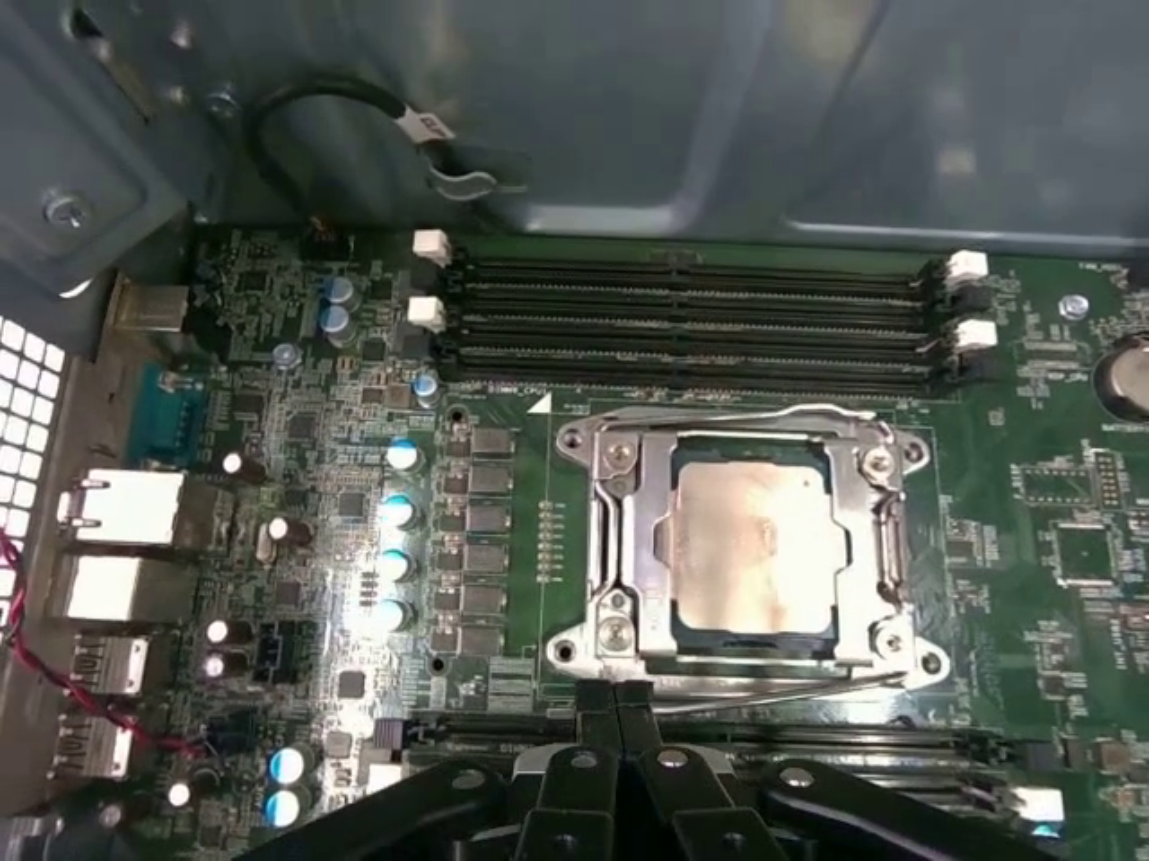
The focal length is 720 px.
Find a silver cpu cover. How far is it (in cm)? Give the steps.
Pixel: (756, 551)
Edge pixels: (745, 414), (748, 693)
Size in pixels = √((748 − 745)² + (693 − 414)²) = 279 px
Physical size ≈ 7.3 cm
Distance from the camera = focal length × physical size / size in pixels = 720 × 7.3 / 279 = 18.8 cm
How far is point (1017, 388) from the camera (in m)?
0.202
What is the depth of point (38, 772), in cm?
15.4
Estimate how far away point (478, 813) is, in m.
0.102
